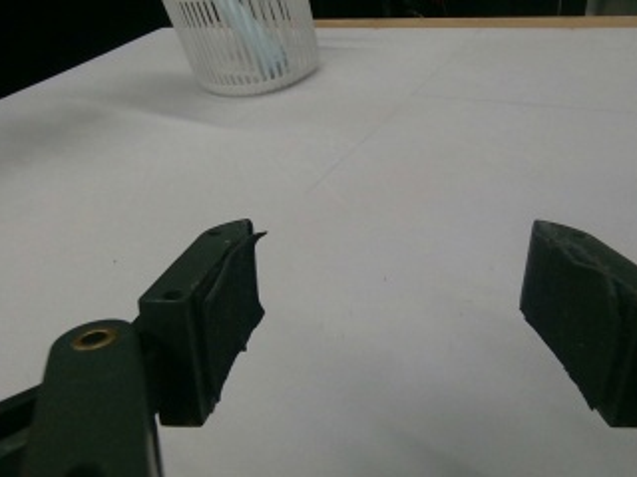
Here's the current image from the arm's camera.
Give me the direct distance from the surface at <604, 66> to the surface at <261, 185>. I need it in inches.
10 inches
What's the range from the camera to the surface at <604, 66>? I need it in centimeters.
29 centimeters
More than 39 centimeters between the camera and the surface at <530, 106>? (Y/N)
N
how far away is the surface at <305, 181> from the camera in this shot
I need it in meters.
0.26 meters
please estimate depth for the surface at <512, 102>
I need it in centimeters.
28 centimeters
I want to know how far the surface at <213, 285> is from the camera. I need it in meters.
0.08 meters
